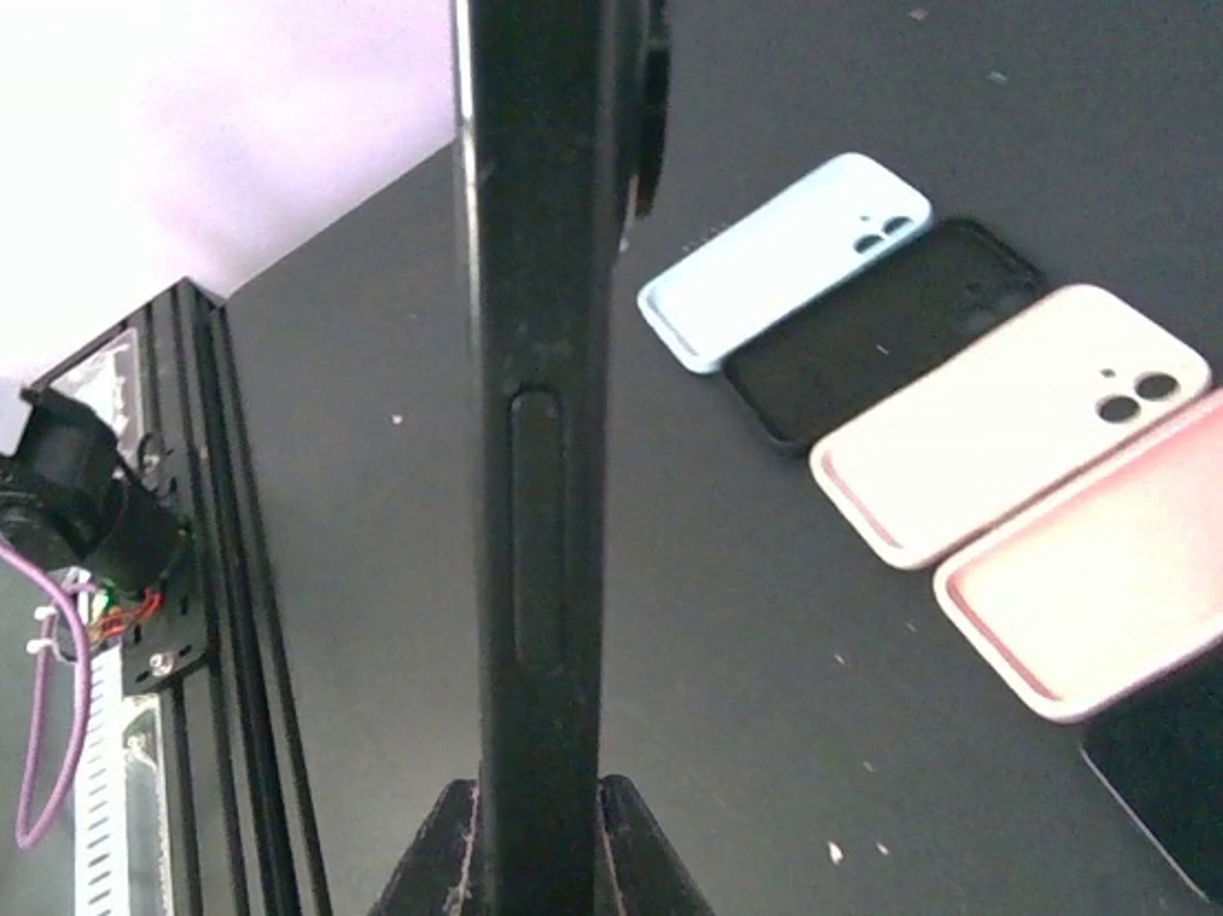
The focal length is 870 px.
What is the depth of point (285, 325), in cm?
67.8
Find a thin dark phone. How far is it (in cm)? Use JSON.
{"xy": [1157, 747], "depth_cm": 30.4}
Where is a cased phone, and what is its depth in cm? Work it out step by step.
Pixel: (1080, 371)
Endpoints: (849, 519), (1156, 324)
Size in pixels = √((1156 − 849)² + (519 − 324)²) = 364 px
True size ≈ 15.6 cm
Distance = focal length × true size ÷ size in pixels = 870 × 15.6 ÷ 364 = 37.3 cm
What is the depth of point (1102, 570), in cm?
33.8
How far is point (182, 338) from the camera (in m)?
0.730
